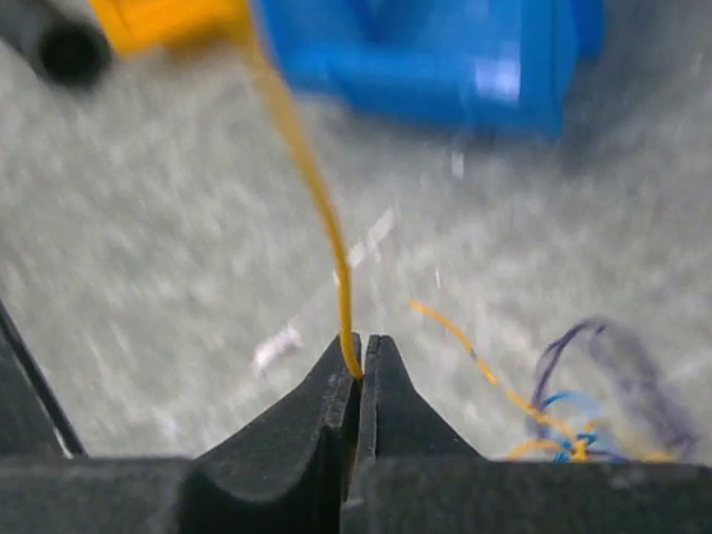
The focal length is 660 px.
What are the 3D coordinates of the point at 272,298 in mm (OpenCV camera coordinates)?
(-45, 17, 360)

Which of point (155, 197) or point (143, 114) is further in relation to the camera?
point (143, 114)

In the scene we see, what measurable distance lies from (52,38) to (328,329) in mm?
294

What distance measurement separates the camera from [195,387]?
1.188 feet

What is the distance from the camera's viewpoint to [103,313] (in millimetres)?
409

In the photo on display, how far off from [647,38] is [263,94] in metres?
0.223

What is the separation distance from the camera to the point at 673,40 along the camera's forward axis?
12.23 inches

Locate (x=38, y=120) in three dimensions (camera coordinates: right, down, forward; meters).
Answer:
(-0.236, -0.109, 0.501)

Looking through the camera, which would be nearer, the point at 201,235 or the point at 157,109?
the point at 201,235

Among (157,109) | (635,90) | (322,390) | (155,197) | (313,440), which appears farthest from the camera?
(157,109)

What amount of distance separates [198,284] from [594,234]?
0.220 m

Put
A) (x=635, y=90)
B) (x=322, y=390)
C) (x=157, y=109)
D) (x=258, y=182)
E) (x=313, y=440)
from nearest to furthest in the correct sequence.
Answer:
(x=313, y=440)
(x=322, y=390)
(x=635, y=90)
(x=258, y=182)
(x=157, y=109)

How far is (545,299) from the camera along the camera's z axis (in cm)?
29.6

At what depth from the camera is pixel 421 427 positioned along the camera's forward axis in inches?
3.53

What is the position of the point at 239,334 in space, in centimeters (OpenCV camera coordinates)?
(-6.3, 3.7, 36.1)

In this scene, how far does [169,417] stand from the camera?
14.28 inches

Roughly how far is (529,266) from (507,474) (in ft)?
0.925

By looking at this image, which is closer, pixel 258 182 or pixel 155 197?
pixel 258 182

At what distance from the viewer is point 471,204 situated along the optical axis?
32.8 cm

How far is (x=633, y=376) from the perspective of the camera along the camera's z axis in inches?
10.61

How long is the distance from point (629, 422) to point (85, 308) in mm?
320

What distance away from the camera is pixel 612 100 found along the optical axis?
313mm

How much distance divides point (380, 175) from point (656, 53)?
15.0 centimetres
